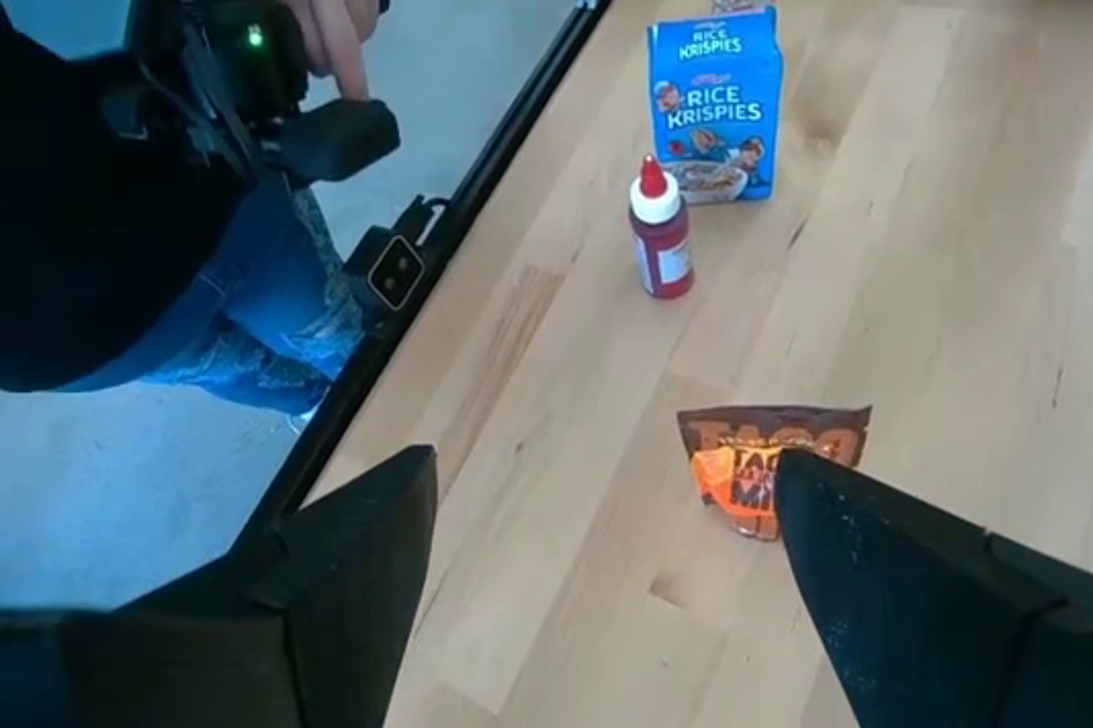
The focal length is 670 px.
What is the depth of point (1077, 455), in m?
0.351
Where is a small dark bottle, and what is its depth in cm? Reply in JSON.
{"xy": [660, 213], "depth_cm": 37.5}
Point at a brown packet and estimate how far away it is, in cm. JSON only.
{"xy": [737, 438], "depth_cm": 30.0}
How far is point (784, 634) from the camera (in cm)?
34.9
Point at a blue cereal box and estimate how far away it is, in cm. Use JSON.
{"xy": [713, 54], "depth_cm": 36.8}
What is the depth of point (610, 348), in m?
0.447
